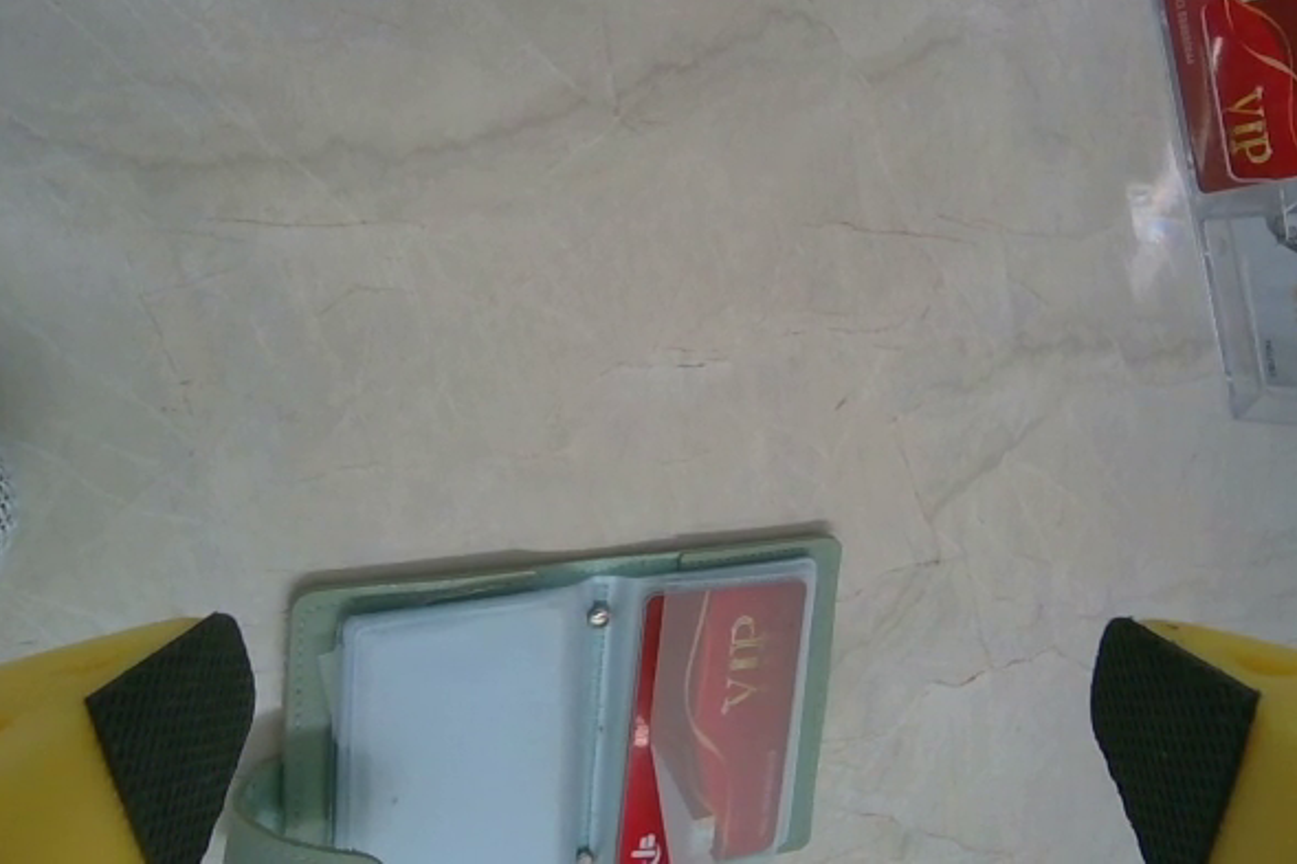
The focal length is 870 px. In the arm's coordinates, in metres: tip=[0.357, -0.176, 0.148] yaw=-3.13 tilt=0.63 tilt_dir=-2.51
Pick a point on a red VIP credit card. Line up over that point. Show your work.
Red VIP credit card: at (724, 649)
Going straight down, the gripper lands at: (386, 443)
Error right in the picture ≈ 0.088 m
Error up in the picture ≈ -0.069 m
Picture right, in the arm's axes = (cos(yaw), sin(yaw)) = (cos(-3.13), sin(-3.13)) = (-1.000, -0.012)
Picture up, in the arm's axes = (-sin(yaw), cos(yaw)) = (0.012, -1.000)
Move = error right × picture right + error up × picture up = 0.088 × (-1.000, -0.012) + (-0.069) × (0.012, -1.000) = (-0.089, 0.068) m
Goal = tip + move = (0.357, -0.176) + (-0.089, 0.068) = (0.268, -0.108) m
Distance to move = √((-0.089)² + 0.068²) = 0.112 m
Lined up to begin with (within 0.02 m)? 0.112 ≥ 0.02, so no
